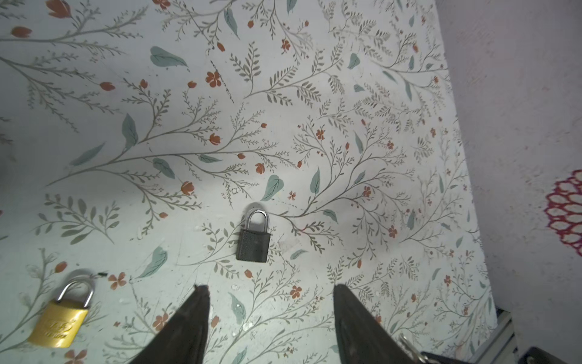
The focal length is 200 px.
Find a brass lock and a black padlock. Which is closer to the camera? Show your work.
Brass lock: at (57, 326), depth ~ 14.4 cm
Black padlock: at (253, 244), depth ~ 20.7 cm
Depths: 14.4 < 20.7
Closer: brass lock
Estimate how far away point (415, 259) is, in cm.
32.8
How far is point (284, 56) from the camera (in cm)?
25.7
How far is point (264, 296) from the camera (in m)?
0.218
